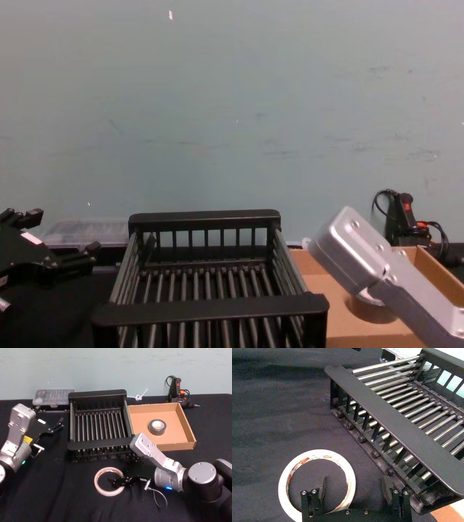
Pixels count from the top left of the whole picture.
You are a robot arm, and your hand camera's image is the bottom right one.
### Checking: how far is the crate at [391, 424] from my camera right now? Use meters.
0.138 m.

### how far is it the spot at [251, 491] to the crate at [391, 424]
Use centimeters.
17.6 cm.

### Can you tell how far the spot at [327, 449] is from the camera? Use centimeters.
21.6 cm.

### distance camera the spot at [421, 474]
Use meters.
0.195 m.

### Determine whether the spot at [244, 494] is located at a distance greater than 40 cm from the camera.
No.

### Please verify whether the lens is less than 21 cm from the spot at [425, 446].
Yes.

